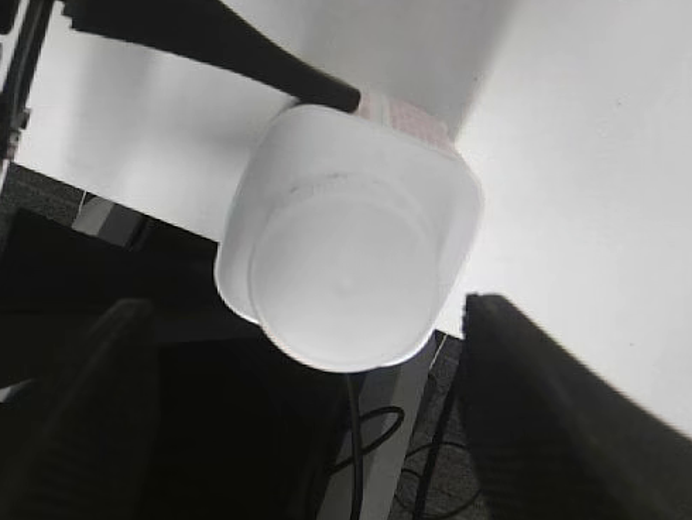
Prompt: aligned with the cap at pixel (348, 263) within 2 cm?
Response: Yes

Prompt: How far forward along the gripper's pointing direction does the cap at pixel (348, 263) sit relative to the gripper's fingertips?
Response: 2.3 cm

